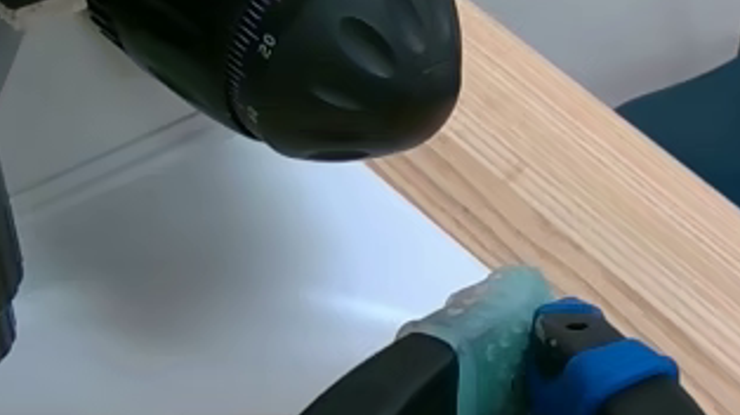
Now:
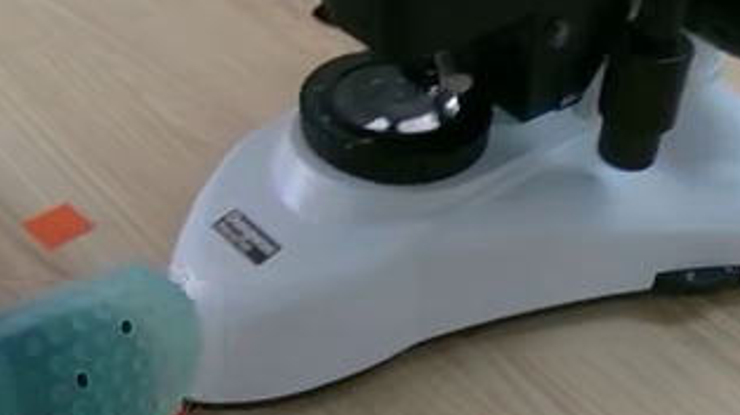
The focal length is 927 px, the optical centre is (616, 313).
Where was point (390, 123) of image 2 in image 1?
out of view
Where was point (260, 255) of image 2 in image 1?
out of view
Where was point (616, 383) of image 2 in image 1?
out of view
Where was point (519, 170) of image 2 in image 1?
out of view
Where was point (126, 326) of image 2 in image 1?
out of view
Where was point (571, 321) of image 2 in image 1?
out of view
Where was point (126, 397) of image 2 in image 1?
on the gripper
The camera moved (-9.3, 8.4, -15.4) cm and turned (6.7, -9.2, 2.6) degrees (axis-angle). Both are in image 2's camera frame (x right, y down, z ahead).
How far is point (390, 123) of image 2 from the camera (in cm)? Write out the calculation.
Same point in image 1: out of view, so can't triangulate
Depth by eye ≈ 30.1 cm
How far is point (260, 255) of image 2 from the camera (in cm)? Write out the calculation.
Same point in image 1: out of view, so can't triangulate
Depth by eye ≈ 29.5 cm
